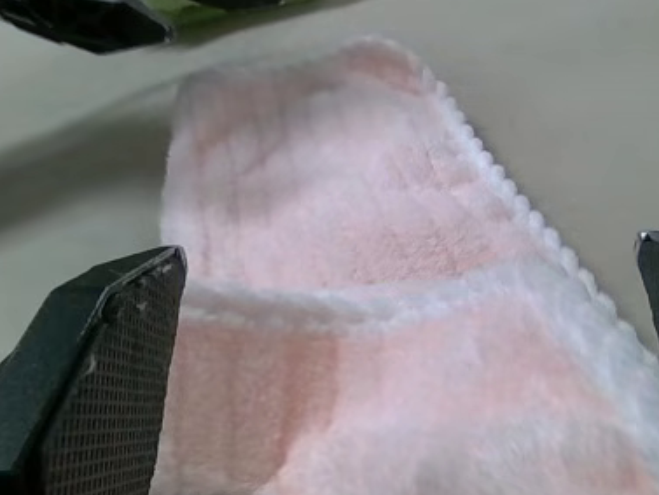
Which lies at a shorter distance from the camera: the spot at (140,488) or the spot at (77,233)? The spot at (140,488).
Length of the straight line joining the spot at (366,184) and the spot at (77,233)? 12.7 centimetres.
What's the as-the-crow-flies distance from the spot at (177,238) to the spot at (532,334)? 14.4 centimetres.
i need the depth for the spot at (287,67) 33.8 centimetres.
Pick the farther one: the spot at (366,184) or the spot at (332,90). The spot at (332,90).
distance camera the spot at (532,334) 16.1 centimetres.
Checking: how far is the spot at (177,238) from my camera right now? 25.8 centimetres.
